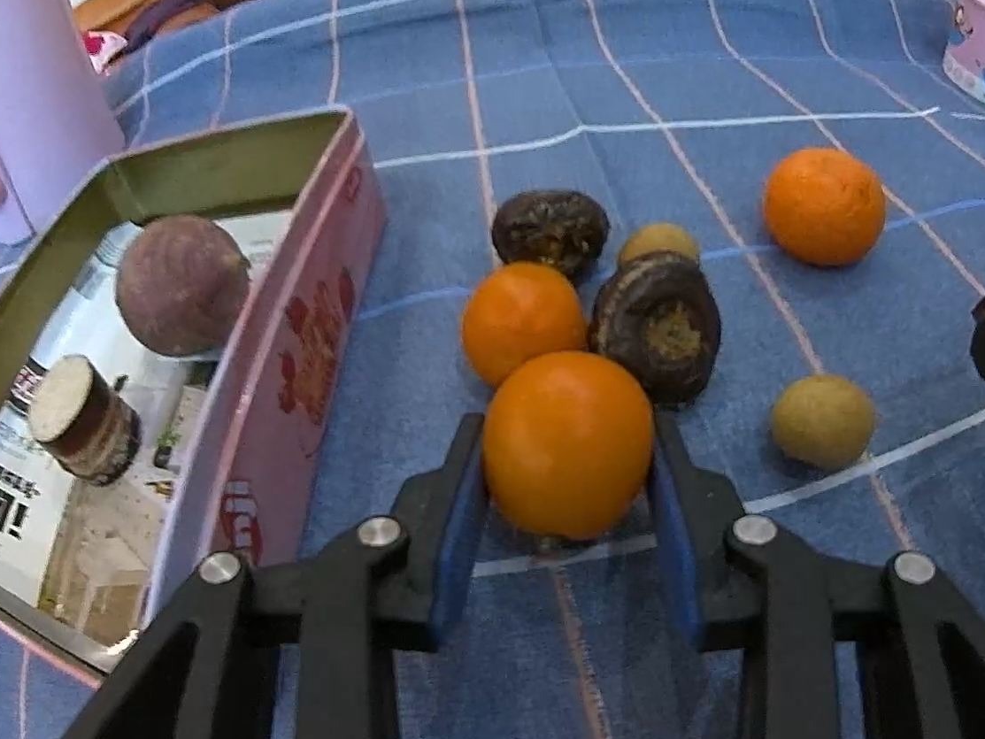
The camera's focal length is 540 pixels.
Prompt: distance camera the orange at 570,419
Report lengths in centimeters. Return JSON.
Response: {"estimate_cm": 9.9}

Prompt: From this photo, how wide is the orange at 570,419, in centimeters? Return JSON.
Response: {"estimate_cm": 3.3}

